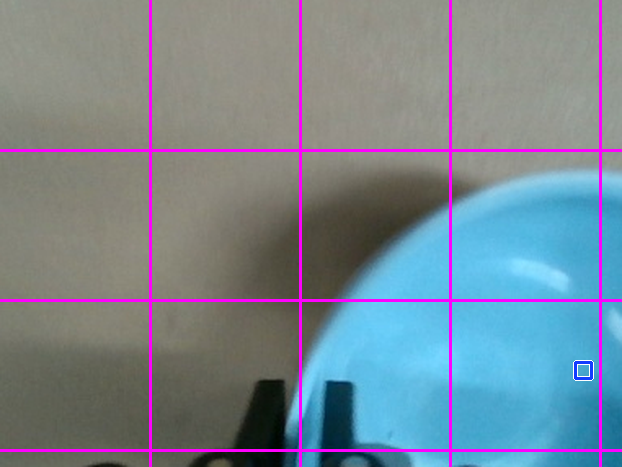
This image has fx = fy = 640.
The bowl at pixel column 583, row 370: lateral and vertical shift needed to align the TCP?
Right by 83mm, up by 10mm.

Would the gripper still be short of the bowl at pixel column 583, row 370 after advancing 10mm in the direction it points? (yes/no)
Yes.

